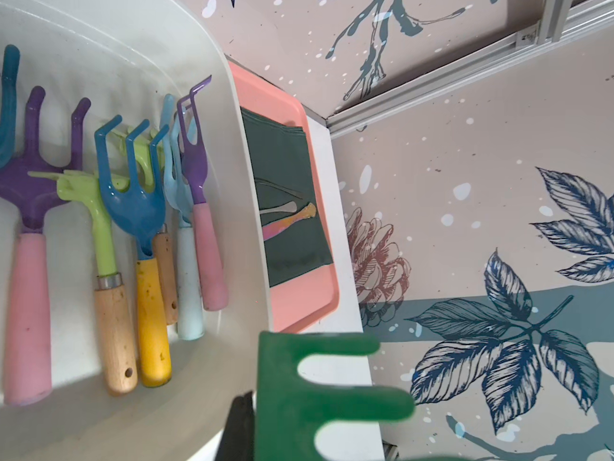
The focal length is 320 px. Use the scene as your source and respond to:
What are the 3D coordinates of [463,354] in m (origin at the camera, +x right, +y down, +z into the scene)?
(0.316, 0.240, 0.725)

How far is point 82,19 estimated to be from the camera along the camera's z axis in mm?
253

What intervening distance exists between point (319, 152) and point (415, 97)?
0.249m

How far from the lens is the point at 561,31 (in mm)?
608

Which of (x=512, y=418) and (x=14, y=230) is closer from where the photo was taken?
(x=14, y=230)

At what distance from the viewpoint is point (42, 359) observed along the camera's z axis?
0.181 metres

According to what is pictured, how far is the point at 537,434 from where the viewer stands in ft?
2.208

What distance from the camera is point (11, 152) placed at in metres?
0.194

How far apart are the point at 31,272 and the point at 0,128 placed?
0.318 feet

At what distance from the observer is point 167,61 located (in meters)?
0.321

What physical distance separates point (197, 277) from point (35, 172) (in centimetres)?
15.7

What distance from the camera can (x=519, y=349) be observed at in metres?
0.683

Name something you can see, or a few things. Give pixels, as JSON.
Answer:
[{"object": "shallow white tub", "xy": [102, 441]}]

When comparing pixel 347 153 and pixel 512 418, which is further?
pixel 347 153

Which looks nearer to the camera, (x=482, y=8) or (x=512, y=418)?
(x=482, y=8)

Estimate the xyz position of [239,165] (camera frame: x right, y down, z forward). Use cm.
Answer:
(-7.3, -6.4, 33.0)

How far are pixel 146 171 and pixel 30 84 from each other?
0.347 feet

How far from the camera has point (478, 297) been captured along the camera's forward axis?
71.4 centimetres
